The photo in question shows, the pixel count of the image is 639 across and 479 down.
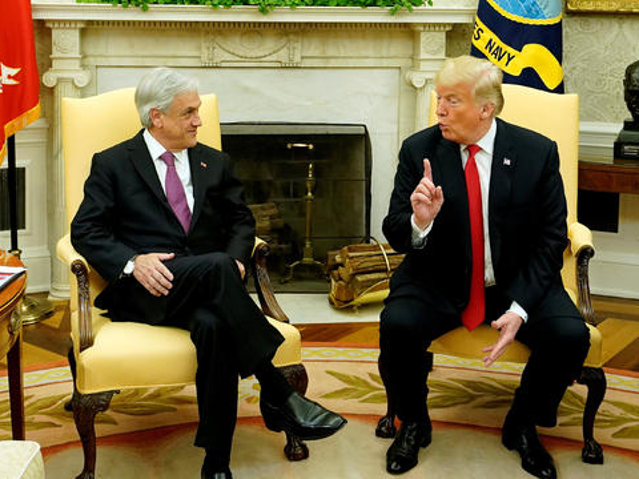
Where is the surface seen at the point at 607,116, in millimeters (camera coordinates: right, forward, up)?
(1568, 5443, 670)

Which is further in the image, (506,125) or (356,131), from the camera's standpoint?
(356,131)

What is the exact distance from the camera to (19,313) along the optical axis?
280 cm

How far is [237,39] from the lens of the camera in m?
5.34

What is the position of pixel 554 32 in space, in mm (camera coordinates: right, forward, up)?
(1167, 4977, 1029)

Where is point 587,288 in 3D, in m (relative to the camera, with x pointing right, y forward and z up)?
(0.90, 3.35, -0.16)

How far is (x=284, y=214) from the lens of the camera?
17.9ft

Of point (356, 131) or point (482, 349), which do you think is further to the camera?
point (356, 131)

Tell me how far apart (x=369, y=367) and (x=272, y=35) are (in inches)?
81.1

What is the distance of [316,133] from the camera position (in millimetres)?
5381

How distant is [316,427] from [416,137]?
102 cm

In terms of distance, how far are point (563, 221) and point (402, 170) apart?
1.82ft

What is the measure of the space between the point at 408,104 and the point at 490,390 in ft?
6.85

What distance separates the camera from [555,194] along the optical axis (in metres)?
3.28

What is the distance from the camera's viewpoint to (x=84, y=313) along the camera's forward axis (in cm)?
311

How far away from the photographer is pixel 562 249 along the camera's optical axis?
327 centimetres

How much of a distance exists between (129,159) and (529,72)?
2.40 m

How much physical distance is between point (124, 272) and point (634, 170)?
2778 mm

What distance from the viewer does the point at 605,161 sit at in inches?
198

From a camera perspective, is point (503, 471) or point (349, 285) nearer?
point (503, 471)

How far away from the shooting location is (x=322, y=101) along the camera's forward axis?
5498 mm
